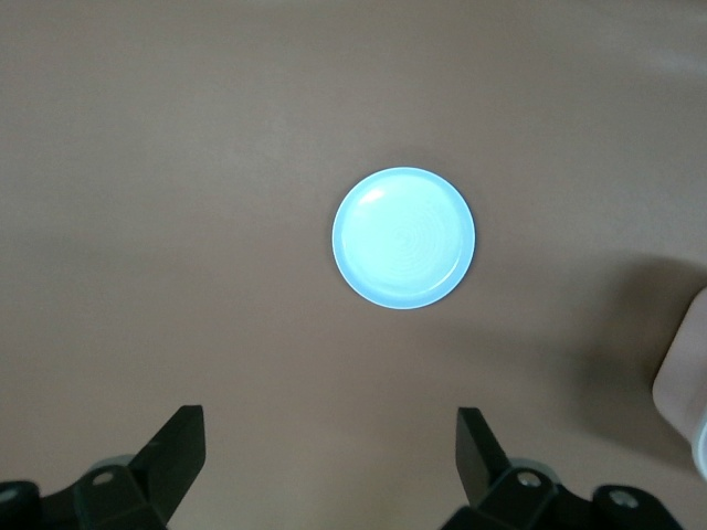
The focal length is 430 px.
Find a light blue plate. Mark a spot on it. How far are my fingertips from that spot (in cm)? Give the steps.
Where the fingertips would meet: at (330, 431), depth ~ 16.4 cm
Light blue plate: at (403, 237), depth ~ 57.3 cm
Forward = object depth - fingertip depth = 57.3 - 16.4 = 40.9 cm
Right of the fingertips ~ 7.3 cm
Down from the fingertips ~ -10.5 cm
Distance = sqrt(forward**2 + right**2 + down**2) = sqrt(40.9**2 + 7.3**2 + (-10.5)**2) = 42.9 cm
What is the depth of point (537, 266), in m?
0.560
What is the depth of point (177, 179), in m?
0.610
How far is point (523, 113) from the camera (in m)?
0.537
